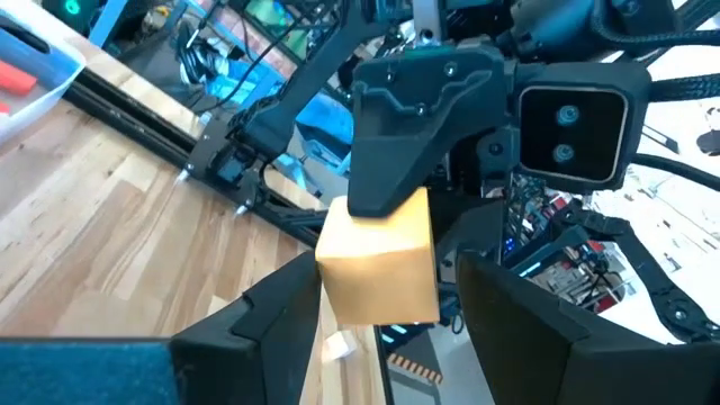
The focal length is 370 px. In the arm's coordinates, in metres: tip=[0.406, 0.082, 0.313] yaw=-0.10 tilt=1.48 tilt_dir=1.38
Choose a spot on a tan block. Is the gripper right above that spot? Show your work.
Tan block: at (374, 252)
Going straight down, the gripper lands at: (396, 269)
Offset right in the picture ≈ -0.010 m
Offset up in the picture ≈ -0.002 m
Picture right, in the arm's axes = (cos(yaw), sin(yaw)) = (cos(-0.10), sin(-0.10)) = (0.995, -0.100)
Picture up, in the arm's axes = (-sin(yaw), cos(yaw)) = (0.100, 0.995)
Move = offset right × picture right + offset up × picture up = -0.010 × (0.995, -0.100) + (-0.002) × (0.100, 0.995) = (-0.010, -0.001) m
Goal = tip + move = (0.406, 0.082) + (-0.010, -0.001) = (0.396, 0.081) m
Length of the move = √((-0.010)² + (-0.001)²) = 0.010 m
Lined up (within 0.02 m)? 0.010 < 0.02, so yes
